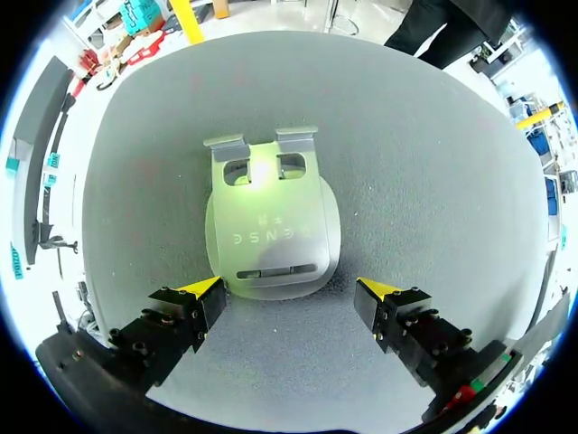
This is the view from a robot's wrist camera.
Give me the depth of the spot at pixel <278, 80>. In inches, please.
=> Depth: 4.8 inches.
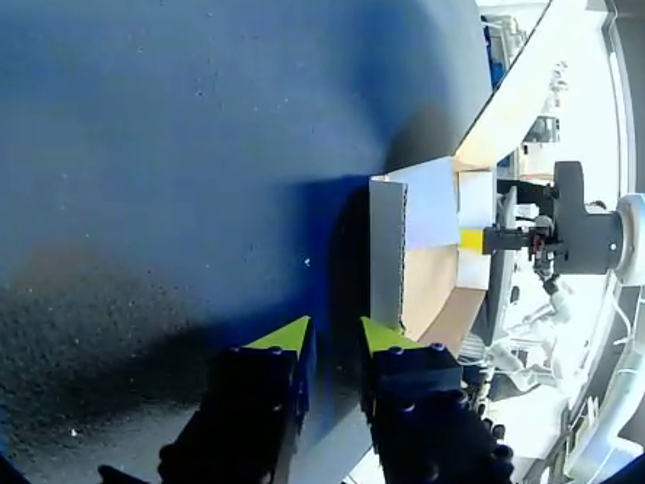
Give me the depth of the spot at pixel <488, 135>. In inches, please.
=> Depth: 6.1 inches.
